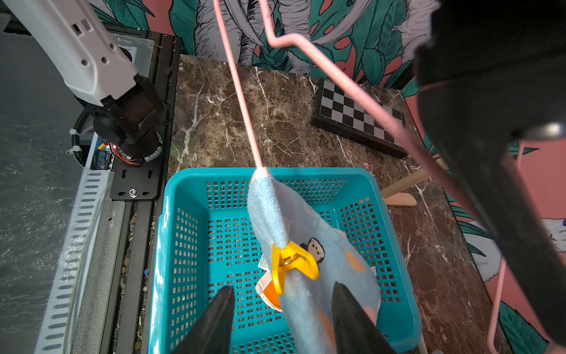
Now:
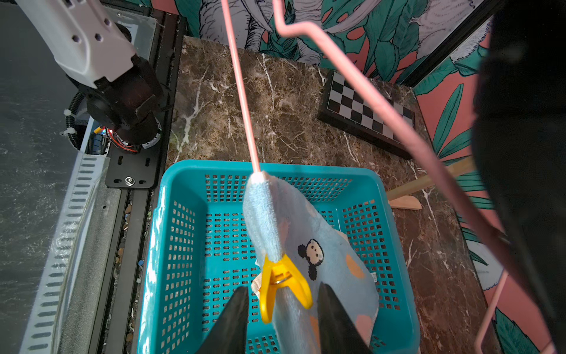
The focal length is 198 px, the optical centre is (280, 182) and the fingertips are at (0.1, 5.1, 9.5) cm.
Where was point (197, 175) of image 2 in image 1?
[199, 183]
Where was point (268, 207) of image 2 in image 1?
[273, 198]
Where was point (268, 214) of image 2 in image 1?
[273, 205]
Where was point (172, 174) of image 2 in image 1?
[175, 182]
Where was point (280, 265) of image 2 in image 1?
[287, 249]
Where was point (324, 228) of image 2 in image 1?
[323, 227]
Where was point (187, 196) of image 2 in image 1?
[190, 204]
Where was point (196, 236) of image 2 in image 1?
[199, 243]
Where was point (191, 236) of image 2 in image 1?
[195, 242]
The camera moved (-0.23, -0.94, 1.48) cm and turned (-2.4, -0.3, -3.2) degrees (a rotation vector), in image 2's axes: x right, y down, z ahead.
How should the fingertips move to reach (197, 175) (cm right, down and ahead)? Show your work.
Match in image 1: (199, 183)
Lens distortion: small
Without the rotation = (199, 183) rotated by (2.4, 0.3, 3.2) degrees = (200, 170)
Shift in y = 170 - 175 = -5 px, too small to triangulate
Estimated depth: about 27.9 cm
Right of the camera: about -11.7 cm
Down from the camera: about -0.8 cm
From the fingertips = (right, down, depth) - fingertips = (-11.7, -0.8, 27.9) - (0.1, 5.1, 9.5) = (-11.8, -5.9, 18.4) cm
Between the fingers? no
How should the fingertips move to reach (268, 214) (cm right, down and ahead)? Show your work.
Match in image 1: (273, 205)
Lens distortion: small
Without the rotation = (273, 205) rotated by (2.4, 0.3, 3.2) degrees = (273, 196)
Shift in y = 196 - 214 = -18 px
Pixels from centre = 196 - 182 = 14 px
Depth = (focal length * move down - pixels from centre * move ahead) / shift = (198 * (-0.94) - 14 * 1.48) / (-18) = (-186.12 - 20.72) / (-18) = -206.84 / (-18) = 11.5 cm
Right of the camera = (x - centre x) * depth / focal length = (268 - 280) * 11.5 / 198 = -0.7 cm
Down from the camera = (y - centre y) * depth / focal length = (214 - 182) * 11.5 / 198 = 1.9 cm
From the fingertips = (right, down, depth) - fingertips = (-0.7, 1.9, 11.5) - (0.1, 5.1, 9.5) = (-0.8, -3.2, 2.0) cm
Between the fingers? no
